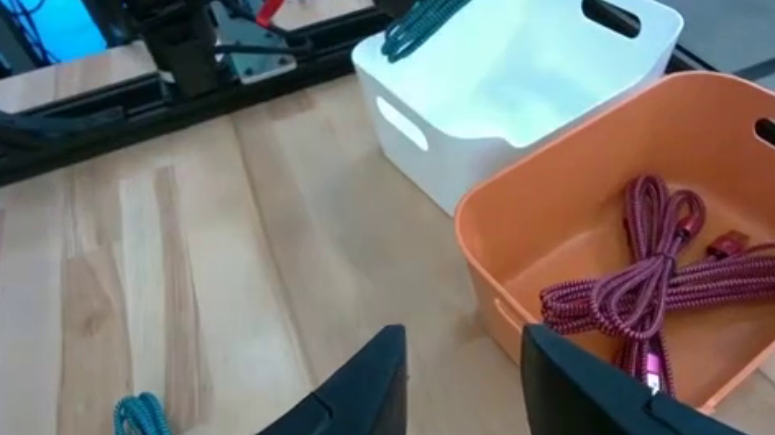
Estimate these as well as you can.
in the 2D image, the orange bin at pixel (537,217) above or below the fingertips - Above
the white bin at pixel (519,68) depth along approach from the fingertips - 38.5 cm
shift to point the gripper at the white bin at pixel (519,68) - Right by 6.9 cm, then up by 5.2 cm
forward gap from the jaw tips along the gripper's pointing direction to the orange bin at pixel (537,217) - 20.2 cm
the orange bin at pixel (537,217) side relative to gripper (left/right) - Right
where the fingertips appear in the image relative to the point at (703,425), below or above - Above
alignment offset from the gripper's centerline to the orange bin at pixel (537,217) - Right by 5.4 cm, then down by 2.8 cm
